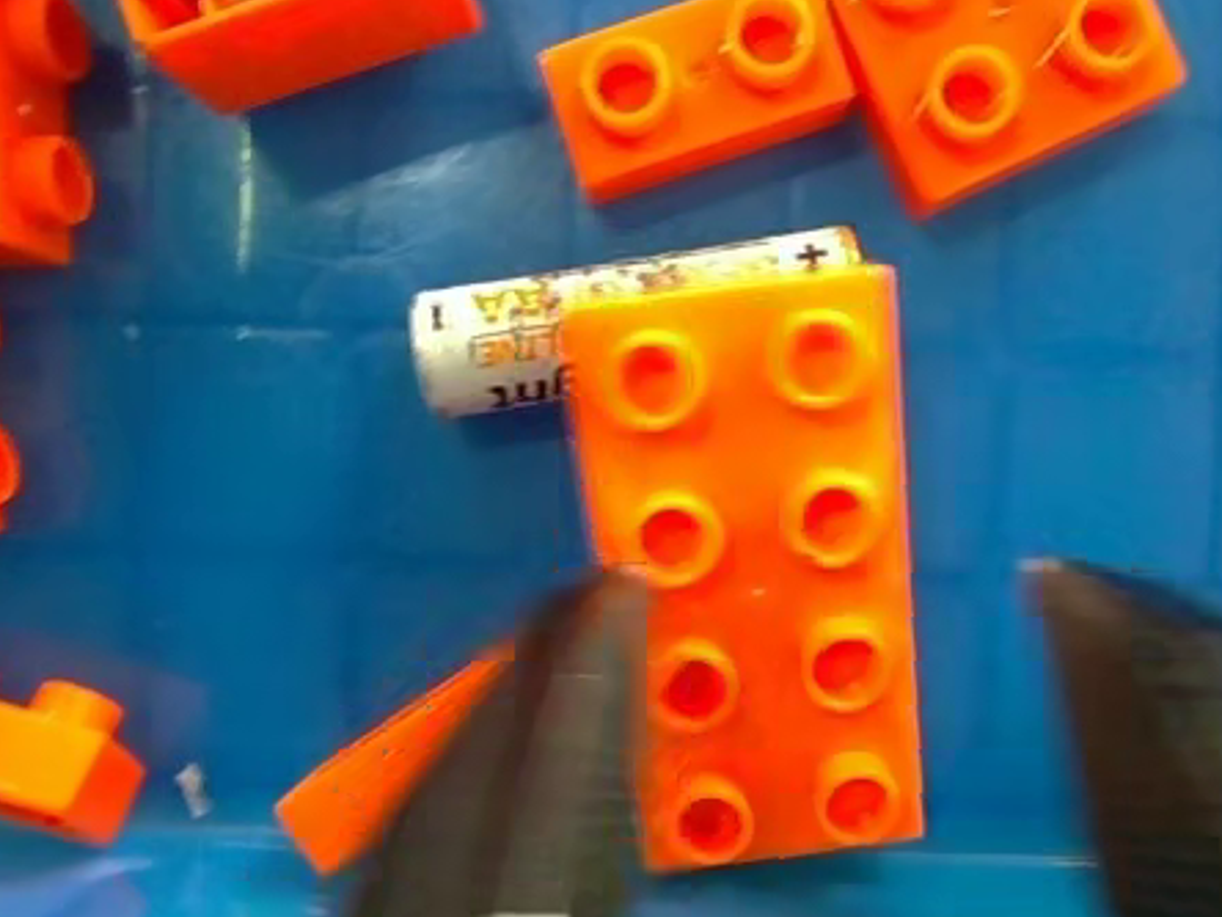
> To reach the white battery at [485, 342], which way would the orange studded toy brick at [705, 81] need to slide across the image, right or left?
left
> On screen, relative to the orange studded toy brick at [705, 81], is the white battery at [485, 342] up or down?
down
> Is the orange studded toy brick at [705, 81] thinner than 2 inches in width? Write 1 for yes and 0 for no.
1
